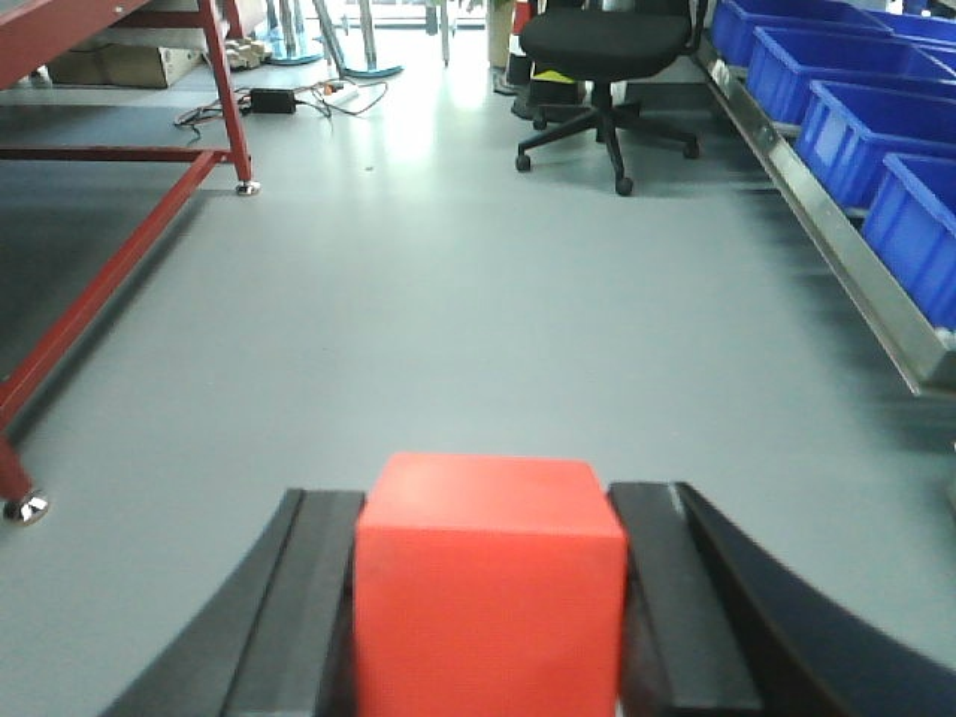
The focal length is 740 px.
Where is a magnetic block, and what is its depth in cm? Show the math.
Position in the image: (493, 559)
Edges: (354, 585), (623, 585)
Size in pixels = 623 - 354 = 269 px
Real size ≈ 3.3 cm
Distance from the camera = focal length · real size / size in pixels = 740 · 3.3 / 269 = 9.1 cm
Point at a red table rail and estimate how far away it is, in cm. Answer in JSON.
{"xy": [41, 29], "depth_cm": 137.8}
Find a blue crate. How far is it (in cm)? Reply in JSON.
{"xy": [738, 48], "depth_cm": 225.6}
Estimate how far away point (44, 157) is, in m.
2.394
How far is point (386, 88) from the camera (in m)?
3.222
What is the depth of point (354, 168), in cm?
258.5
